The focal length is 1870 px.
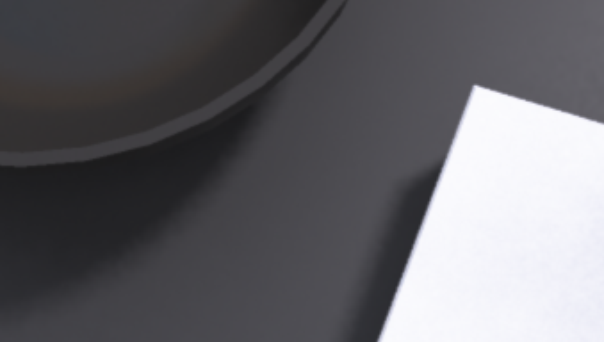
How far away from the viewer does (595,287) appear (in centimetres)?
37.5

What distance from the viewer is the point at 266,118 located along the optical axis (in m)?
0.428

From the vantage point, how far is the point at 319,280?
41.1 cm

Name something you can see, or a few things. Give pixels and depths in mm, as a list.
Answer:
- box [603,317]: 372 mm

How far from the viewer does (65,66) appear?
1.419 feet

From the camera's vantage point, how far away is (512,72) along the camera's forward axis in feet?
1.402

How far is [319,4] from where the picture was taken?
0.410 metres

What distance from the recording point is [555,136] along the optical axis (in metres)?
0.389

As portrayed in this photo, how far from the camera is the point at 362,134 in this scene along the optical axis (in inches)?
16.70

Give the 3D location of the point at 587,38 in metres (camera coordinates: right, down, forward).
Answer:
(0.066, -0.031, 0.429)
